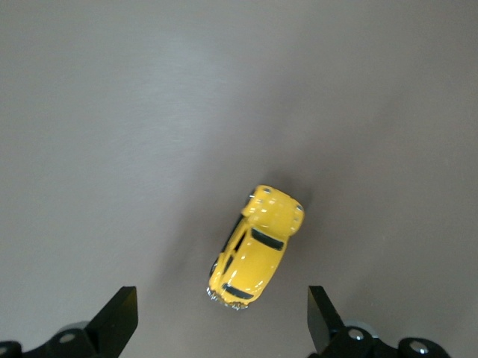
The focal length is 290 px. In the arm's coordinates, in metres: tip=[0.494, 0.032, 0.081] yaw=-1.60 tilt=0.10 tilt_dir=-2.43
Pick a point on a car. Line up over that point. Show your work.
Car: pixel (251, 255)
Where the gripper would land: (222, 236)
Offset right in the picture ~ 0.022 m
Offset up in the picture ~ -0.005 m
Picture right, in the arm's axes = (cos(yaw), sin(yaw)) = (cos(-1.60), sin(-1.60)) = (-0.029, -1.000)
Picture up, in the arm's axes = (-sin(yaw), cos(yaw)) = (1.000, -0.029)
Move = offset right * picture right + offset up * picture up = 0.022 * (-0.029, -1.000) + (-0.005) * (1.000, -0.029) = (-0.006, -0.022) m
Goal = tip + move = (0.494, 0.032) + (-0.006, -0.022) = (0.488, 0.010) m
Length of the move = sqrt((-0.006)**2 + (-0.022)**2) = 0.023 m
Lined up already (within 0.02 m)? 0.023 >= 0.02, so no
